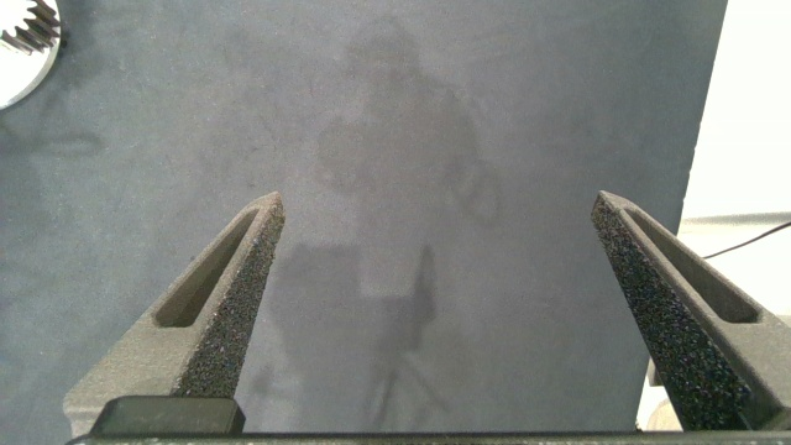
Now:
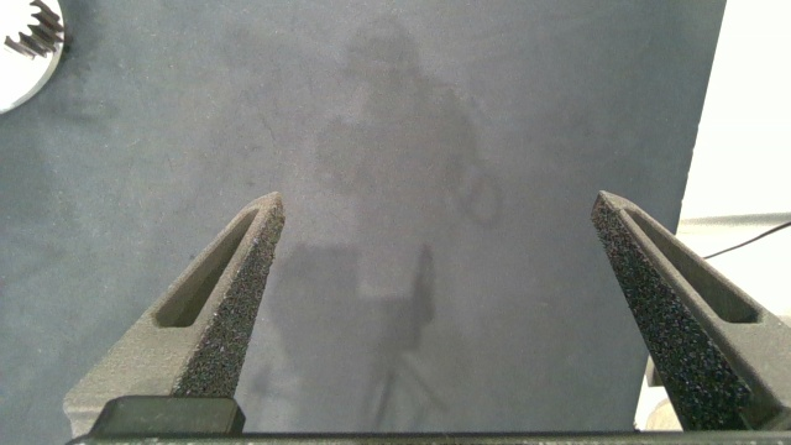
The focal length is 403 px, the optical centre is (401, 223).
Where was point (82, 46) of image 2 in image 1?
[81, 48]
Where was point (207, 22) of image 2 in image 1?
[207, 24]
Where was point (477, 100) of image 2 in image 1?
[478, 101]
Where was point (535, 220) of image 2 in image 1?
[536, 221]
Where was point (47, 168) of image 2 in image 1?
[48, 170]
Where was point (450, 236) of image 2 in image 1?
[451, 237]
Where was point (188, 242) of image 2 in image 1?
[189, 244]
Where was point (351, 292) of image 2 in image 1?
[352, 293]
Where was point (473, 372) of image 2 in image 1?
[475, 373]
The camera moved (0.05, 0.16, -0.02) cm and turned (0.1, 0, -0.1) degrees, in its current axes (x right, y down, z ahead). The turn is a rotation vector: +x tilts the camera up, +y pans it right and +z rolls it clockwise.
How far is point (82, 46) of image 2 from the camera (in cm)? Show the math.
In image 1: (81, 48)
Lens distortion: small
With the camera's turn undone = (81, 48) rotated by (-0.1, 0, 0.1) degrees = (82, 48)
Disparity in y = 48 - 46 = 2 px, too small to triangulate
Estimated depth ≈ 29.4 cm
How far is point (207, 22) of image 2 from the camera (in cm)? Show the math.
In image 1: (207, 24)
Lens distortion: small
With the camera's turn undone = (207, 24) rotated by (-0.1, 0, 0.1) degrees = (208, 25)
Disparity in y = 25 - 22 = 3 px, too small to triangulate
Estimated depth ≈ 31.0 cm
